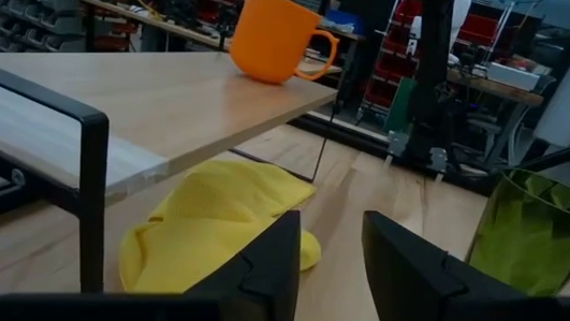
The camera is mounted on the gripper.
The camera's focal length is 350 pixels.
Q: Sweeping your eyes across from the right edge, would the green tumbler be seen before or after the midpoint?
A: before
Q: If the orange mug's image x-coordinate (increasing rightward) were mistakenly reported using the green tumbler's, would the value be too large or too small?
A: too large
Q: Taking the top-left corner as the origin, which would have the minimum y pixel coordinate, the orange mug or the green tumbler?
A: the orange mug
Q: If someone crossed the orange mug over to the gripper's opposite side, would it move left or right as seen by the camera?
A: right
